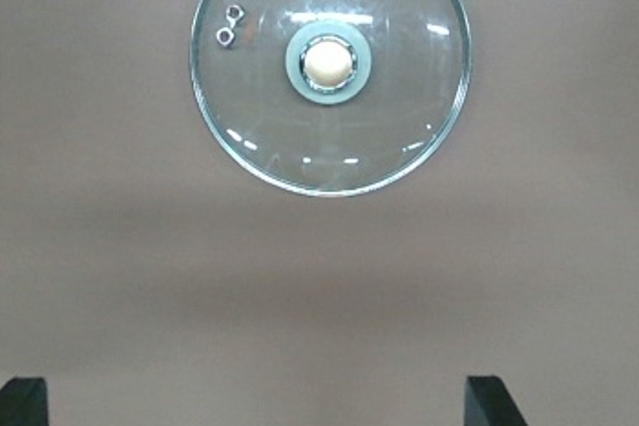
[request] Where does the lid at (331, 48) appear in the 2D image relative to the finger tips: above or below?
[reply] The lid at (331, 48) appears above the finger tips in the 2D image.
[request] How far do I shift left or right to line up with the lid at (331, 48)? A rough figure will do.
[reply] For the lid at (331, 48): 3 cm right.
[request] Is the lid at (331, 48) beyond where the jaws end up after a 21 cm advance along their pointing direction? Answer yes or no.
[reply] Yes
